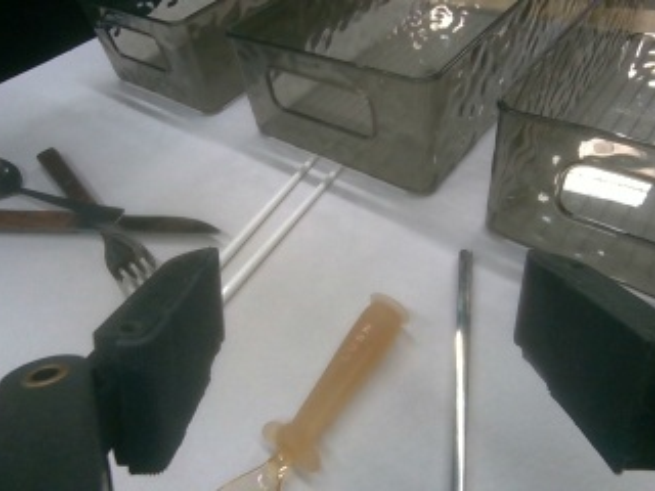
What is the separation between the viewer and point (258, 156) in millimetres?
321

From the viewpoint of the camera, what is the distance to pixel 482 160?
0.282m

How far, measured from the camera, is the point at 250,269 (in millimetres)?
249

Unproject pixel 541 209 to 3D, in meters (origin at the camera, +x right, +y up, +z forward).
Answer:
(0.100, 0.017, 0.207)

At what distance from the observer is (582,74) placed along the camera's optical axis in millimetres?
272

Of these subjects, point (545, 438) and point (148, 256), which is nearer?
point (545, 438)

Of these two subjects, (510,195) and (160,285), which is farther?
(510,195)

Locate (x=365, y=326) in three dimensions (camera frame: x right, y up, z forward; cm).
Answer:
(1.7, -3.5, 19.5)

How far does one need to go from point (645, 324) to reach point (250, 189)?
25.5 cm

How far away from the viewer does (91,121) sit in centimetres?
39.2

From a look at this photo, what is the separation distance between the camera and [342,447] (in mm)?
179

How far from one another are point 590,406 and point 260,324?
0.549 ft

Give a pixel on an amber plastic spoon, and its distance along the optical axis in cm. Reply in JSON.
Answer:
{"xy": [346, 377], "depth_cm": 18.4}

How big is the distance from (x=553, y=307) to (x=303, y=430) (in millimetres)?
119

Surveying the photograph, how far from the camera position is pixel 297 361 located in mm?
208

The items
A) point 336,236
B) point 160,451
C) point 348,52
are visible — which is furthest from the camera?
point 348,52

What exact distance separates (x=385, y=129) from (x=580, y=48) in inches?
4.68

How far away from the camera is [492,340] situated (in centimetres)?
20.0
